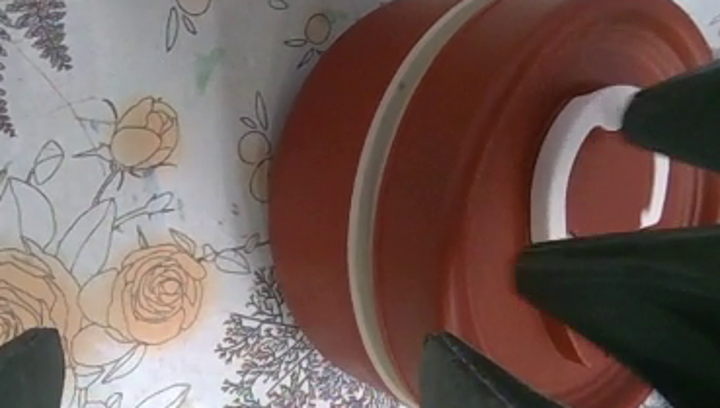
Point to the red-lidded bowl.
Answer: [457, 213]
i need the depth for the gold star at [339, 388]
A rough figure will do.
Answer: I can't spot any gold star.
